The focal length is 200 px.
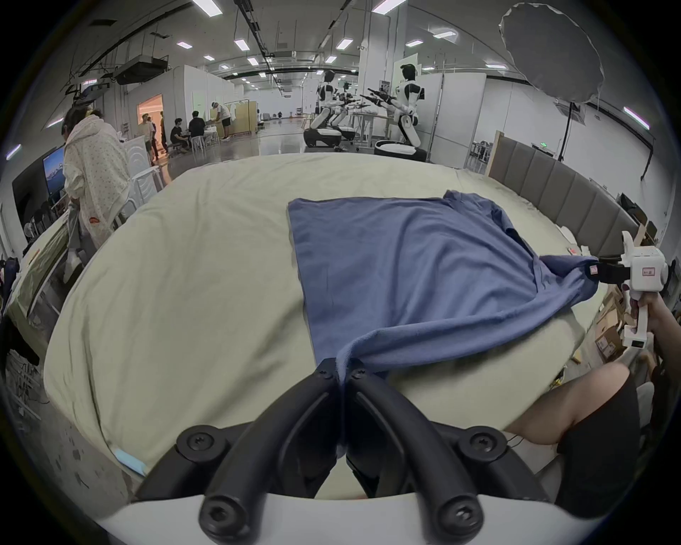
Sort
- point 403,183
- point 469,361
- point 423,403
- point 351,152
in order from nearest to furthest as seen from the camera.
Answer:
point 423,403 → point 469,361 → point 403,183 → point 351,152

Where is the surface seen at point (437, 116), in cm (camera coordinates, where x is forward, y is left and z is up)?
(254.5, -167.6, 273.5)

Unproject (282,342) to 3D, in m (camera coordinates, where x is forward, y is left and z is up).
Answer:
(0.201, 0.062, -0.074)

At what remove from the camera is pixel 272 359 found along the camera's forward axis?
0.613ft

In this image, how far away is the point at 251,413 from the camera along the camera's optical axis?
0.145 m

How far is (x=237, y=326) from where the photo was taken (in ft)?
0.685

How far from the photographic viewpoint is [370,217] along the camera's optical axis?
1.317 feet

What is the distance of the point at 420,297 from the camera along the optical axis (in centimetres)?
25.0

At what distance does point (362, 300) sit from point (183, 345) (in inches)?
8.95

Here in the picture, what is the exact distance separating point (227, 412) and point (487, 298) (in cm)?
36.0

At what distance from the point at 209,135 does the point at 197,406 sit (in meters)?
7.224

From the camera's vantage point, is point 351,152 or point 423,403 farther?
point 351,152

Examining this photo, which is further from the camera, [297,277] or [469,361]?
[297,277]

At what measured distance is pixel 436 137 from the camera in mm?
2781

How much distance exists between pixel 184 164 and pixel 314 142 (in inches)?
117.32

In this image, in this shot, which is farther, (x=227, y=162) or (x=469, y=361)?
(x=227, y=162)

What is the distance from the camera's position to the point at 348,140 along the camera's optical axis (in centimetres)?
418.9

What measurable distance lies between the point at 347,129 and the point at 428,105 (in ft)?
7.258

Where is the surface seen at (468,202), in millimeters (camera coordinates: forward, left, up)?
(508, -388, 216)

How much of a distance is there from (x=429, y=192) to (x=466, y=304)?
47.9 cm

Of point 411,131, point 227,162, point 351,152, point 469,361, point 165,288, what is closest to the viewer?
point 469,361

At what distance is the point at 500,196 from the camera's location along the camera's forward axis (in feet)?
2.531

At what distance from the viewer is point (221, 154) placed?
3.521 meters
